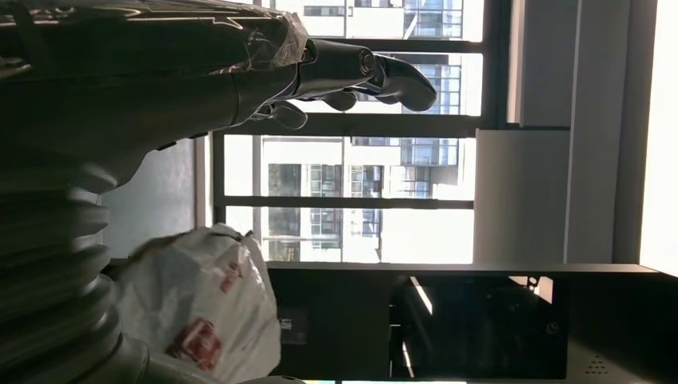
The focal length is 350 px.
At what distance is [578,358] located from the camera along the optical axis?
0.41m

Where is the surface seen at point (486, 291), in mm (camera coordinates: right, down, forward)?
(180, 125, 419)

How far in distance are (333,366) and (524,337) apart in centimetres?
23.7

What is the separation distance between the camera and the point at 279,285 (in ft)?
1.44

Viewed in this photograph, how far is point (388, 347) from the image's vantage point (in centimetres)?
42.8

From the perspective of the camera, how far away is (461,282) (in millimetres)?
421

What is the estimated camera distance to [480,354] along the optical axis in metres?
0.42

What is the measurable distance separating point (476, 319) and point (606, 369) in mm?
161

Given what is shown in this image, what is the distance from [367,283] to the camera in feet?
1.41

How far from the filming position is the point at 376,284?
42.8 cm

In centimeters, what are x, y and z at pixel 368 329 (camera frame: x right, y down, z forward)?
(3.6, 17.5, 43.0)

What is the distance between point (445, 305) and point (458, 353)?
6.0cm

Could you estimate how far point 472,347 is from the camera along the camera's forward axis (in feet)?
1.37

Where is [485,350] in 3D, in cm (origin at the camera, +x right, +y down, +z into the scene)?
(17.8, 19.6, 41.7)

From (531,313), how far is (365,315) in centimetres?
20.1

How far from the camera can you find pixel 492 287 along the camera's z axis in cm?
41.9
